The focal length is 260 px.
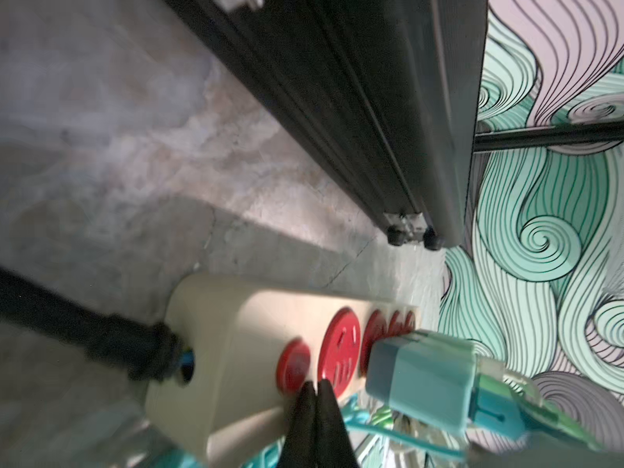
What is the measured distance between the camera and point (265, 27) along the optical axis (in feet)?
0.21

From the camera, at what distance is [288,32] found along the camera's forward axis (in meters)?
0.07

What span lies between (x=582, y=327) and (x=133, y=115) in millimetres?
790

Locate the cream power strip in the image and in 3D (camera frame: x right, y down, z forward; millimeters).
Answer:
(238,332), at (-19, 24, 68)

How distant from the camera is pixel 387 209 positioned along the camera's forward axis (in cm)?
16.3

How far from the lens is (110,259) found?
0.224 feet

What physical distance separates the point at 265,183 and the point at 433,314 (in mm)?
513

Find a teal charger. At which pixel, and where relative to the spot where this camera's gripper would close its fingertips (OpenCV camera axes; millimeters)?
(421, 373), offset (49, 9, 26)

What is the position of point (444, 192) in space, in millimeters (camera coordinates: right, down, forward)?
(69, -20, 135)

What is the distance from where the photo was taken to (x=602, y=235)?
0.52 meters

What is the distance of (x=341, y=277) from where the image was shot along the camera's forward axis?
0.578 ft

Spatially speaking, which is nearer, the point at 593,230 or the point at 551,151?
the point at 593,230

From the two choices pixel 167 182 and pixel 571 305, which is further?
pixel 571 305

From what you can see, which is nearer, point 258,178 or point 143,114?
point 143,114

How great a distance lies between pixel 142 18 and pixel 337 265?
137 mm

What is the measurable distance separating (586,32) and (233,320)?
0.57 m

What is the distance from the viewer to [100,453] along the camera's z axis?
0.226ft

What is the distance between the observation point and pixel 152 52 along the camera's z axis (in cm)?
7.3

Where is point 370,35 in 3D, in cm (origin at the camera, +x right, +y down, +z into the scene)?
(1.4, -4.3, 6.2)
